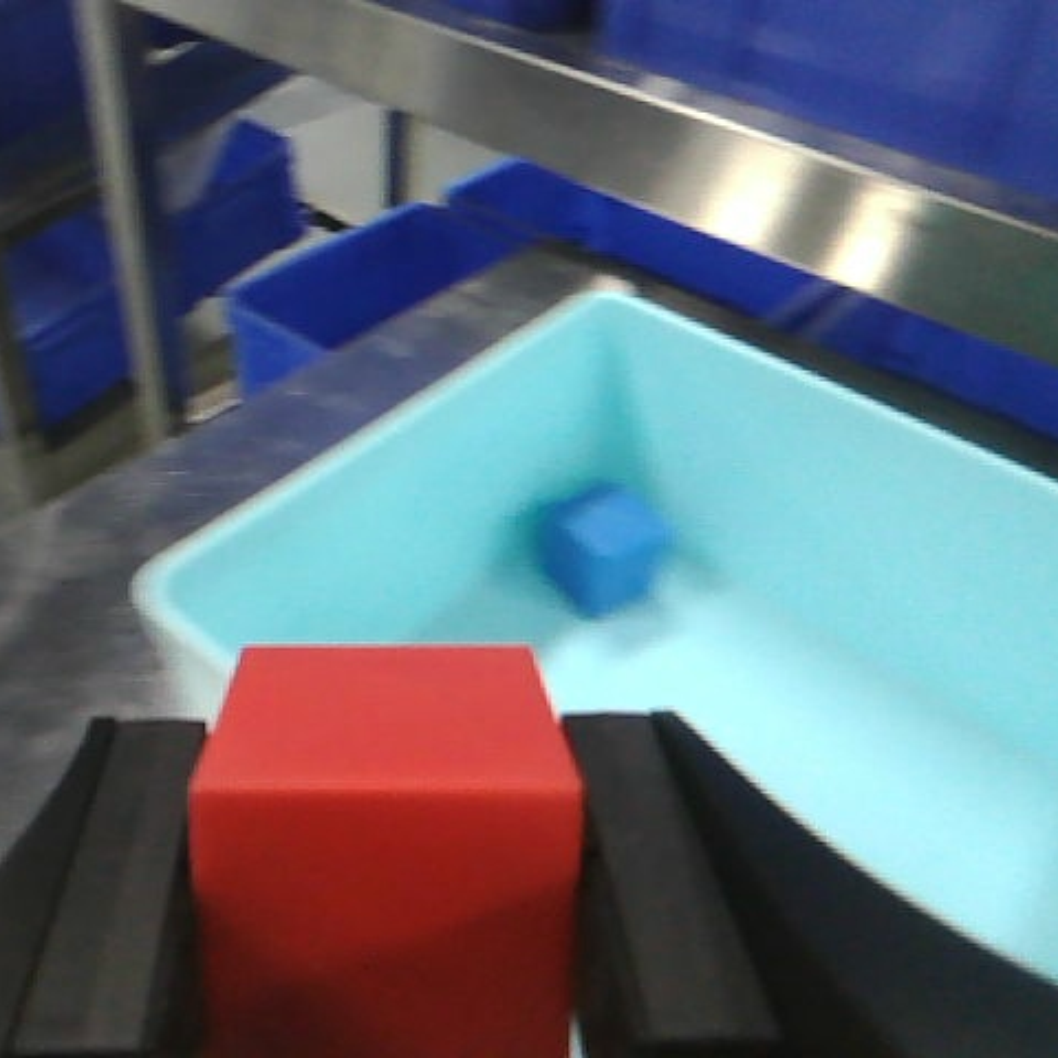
In the picture, is moving to the pale turquoise tub near column 907, row 664 from the centre a move towards or away from the right edge?
Towards

In a copy of this image mirrored top-to-bottom, is the small blue cube near column 602, row 547 to the right or left of the red cube near column 386, row 849?
Right

Would panning the wrist camera slightly right bring the pale turquoise tub near column 907, row 664 nearer the image centre?
Yes

To guide a person at the camera from the red cube near column 386, row 849 to the small blue cube near column 602, row 547, do I say go right or left?
Right

